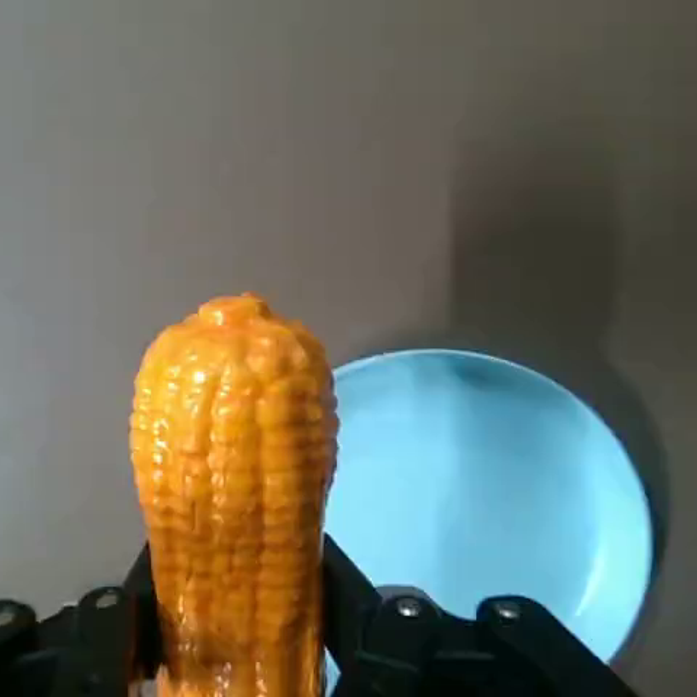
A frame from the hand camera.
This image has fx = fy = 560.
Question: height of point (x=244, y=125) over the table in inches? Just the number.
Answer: 0.0

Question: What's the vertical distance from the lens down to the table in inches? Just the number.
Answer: 9.4

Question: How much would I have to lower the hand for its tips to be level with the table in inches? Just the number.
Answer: 3.8

